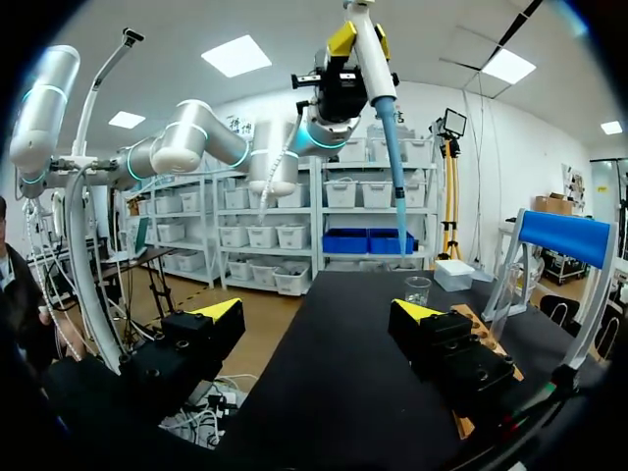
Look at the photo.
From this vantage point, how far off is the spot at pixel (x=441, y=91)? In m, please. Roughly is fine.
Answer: 1.9
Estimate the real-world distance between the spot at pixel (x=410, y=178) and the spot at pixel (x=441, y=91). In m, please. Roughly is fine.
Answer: 1.6
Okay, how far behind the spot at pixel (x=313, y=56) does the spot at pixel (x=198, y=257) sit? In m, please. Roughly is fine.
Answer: 0.9
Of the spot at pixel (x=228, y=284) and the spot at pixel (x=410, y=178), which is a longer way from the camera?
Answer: spot at pixel (x=228, y=284)
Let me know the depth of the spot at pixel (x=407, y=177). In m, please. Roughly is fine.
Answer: 1.7
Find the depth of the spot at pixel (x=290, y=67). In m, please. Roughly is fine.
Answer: 1.9
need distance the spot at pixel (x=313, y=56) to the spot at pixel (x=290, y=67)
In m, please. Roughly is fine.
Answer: 0.3
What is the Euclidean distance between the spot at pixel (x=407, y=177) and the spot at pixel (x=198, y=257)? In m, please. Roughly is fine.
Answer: 2.8
